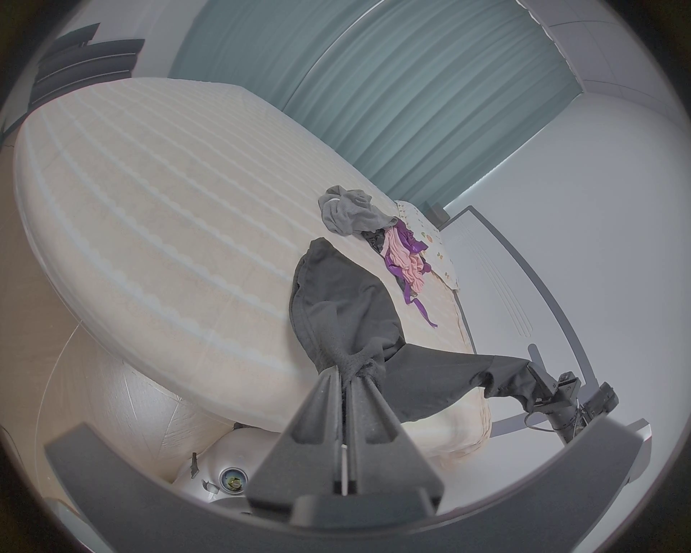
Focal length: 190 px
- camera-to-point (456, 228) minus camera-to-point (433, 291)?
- 18.7 in.
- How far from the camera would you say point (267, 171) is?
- Around 18.5 in.
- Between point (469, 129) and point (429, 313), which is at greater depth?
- Point (469, 129).
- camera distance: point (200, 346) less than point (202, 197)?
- yes
